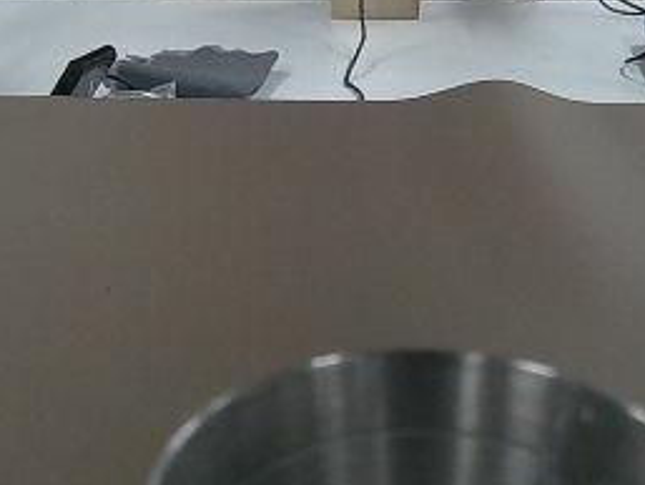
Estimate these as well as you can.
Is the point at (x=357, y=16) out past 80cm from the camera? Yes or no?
Yes.

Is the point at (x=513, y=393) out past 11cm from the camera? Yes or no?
Yes.

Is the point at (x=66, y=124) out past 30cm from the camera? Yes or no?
Yes.

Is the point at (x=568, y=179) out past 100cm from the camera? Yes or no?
No.

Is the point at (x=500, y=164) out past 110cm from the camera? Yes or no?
No.

